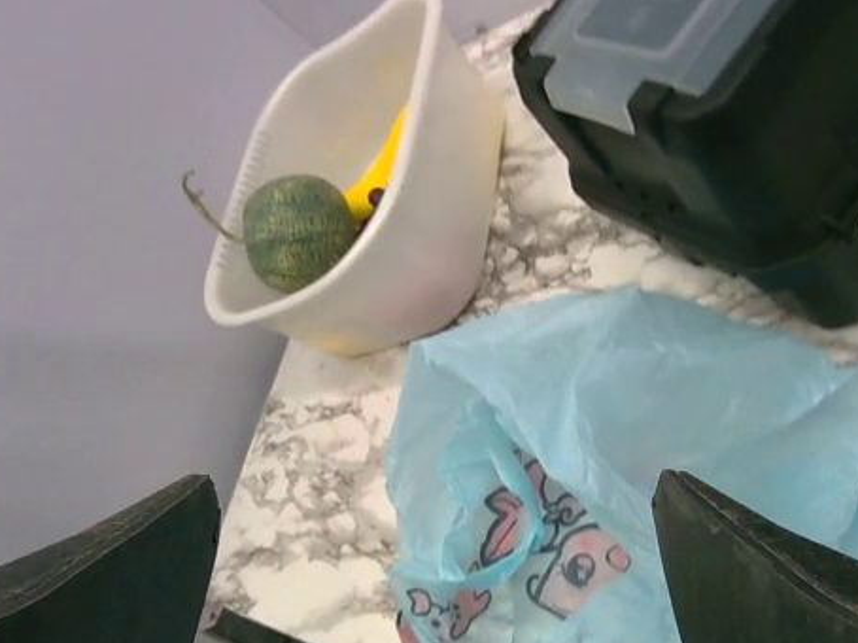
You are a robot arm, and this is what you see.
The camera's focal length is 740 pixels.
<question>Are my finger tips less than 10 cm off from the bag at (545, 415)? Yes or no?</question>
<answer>No</answer>
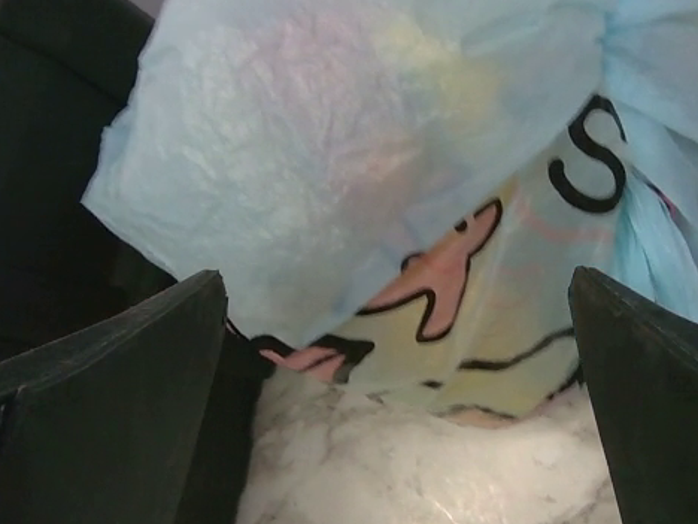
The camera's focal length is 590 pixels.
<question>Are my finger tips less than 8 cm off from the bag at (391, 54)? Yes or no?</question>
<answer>Yes</answer>
